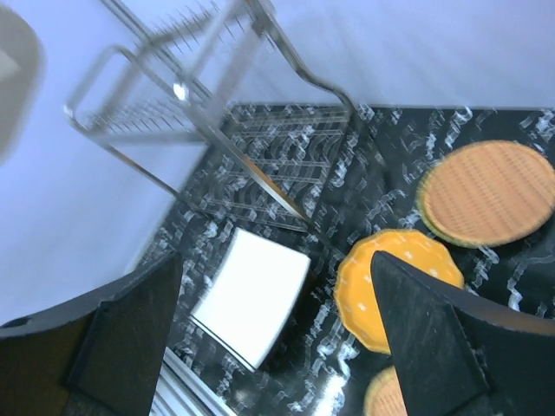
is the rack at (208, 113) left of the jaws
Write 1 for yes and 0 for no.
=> 1
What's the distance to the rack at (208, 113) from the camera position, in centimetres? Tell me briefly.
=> Somewhere near 41.4cm.
